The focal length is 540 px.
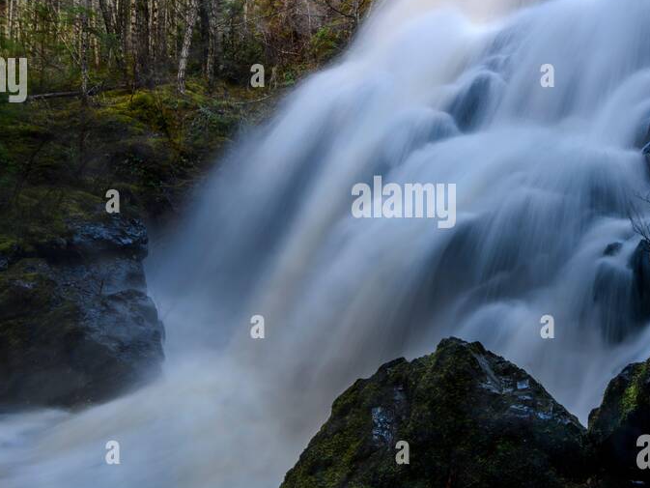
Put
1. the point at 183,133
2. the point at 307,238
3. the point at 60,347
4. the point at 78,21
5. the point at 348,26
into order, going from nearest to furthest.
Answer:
the point at 60,347 < the point at 307,238 < the point at 183,133 < the point at 78,21 < the point at 348,26

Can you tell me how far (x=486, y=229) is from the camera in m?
7.91

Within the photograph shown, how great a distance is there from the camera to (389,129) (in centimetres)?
1152

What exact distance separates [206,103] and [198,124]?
149 centimetres

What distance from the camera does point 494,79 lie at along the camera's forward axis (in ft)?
39.1

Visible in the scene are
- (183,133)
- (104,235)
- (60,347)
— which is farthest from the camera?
(183,133)

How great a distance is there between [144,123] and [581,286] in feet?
29.8

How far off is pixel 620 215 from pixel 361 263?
3.97 meters

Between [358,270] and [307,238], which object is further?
[307,238]

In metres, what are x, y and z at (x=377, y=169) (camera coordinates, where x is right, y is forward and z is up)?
(1.11, 10.79, 1.48)

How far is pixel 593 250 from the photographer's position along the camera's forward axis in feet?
22.5

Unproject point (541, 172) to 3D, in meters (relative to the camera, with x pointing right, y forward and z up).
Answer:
(3.66, 8.66, 1.20)

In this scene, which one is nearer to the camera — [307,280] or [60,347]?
[60,347]

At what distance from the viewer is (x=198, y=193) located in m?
11.5

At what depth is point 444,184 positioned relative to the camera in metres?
9.43

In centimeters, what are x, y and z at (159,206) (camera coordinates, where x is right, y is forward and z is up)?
(-303, 1089, 71)

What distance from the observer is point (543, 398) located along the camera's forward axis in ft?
10.3

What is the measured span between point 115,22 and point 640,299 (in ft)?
54.5

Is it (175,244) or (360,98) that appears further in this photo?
(360,98)

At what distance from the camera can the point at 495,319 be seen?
267 inches

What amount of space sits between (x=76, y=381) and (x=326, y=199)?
5.49m

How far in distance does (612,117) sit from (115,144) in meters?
9.31

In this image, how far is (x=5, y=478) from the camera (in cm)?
532
